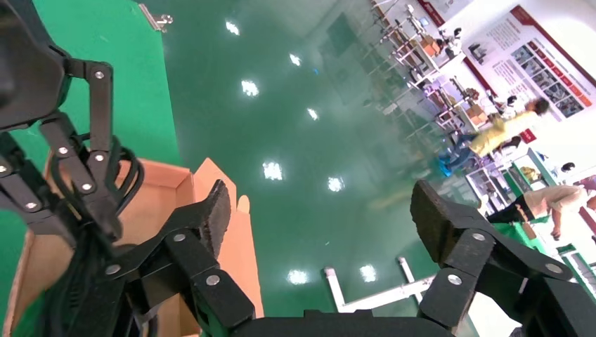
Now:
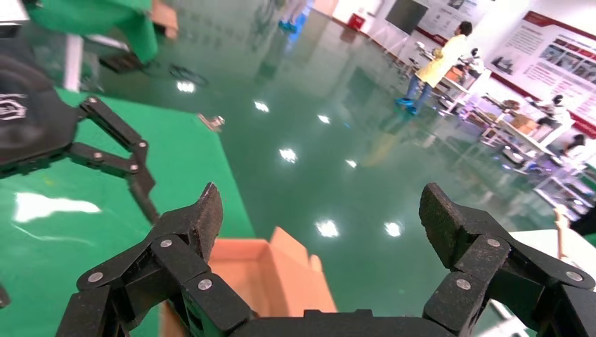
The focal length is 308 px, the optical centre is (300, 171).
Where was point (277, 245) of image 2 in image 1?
[202, 177]
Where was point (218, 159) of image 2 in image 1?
[156, 65]
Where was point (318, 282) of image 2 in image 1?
[242, 225]
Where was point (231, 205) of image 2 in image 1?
[160, 122]
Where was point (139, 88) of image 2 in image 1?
out of view
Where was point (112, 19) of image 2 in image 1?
out of view
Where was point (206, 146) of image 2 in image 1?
[144, 46]
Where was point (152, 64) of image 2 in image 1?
out of view
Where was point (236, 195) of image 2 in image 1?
[169, 112]
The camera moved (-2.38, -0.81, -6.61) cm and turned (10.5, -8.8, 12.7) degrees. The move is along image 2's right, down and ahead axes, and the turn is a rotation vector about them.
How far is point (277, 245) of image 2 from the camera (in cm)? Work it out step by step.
Same point in image 1: (202, 177)
Lens distortion: small
With the camera's turn undone = (202, 177) rotated by (-10.5, 8.8, -12.7) degrees = (260, 249)
Disparity in x = 260 - 277 = -17 px
Pixels from centre = 260 - 300 = -40 px
Depth = (focal length * move right - pixels from centre * move ahead) / disparity = (308 * (-2.38) - (-40) * (-6.61)) / (-17) = (-733.04 - 264.4) / (-17) = -997.44 / (-17) = 58.7 cm
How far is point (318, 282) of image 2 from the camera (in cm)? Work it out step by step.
Same point in image 1: (242, 225)
Lens distortion: small
With the camera's turn undone = (242, 225) rotated by (-10.5, 8.8, -12.7) degrees = (308, 291)
Disparity in x = 308 - 318 = -10 px
Pixels from centre = 308 - 300 = 8 px
Depth = (focal length * move right - pixels from centre * move ahead) / disparity = (308 * (-2.38) - 8 * (-6.61)) / (-10) = (-733.04 - (-52.88)) / (-10) = -680.16 / (-10) = 68.0 cm
